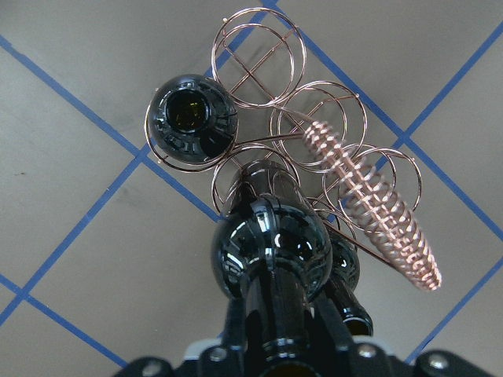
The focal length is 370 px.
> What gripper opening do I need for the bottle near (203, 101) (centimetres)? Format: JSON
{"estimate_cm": 7.0}
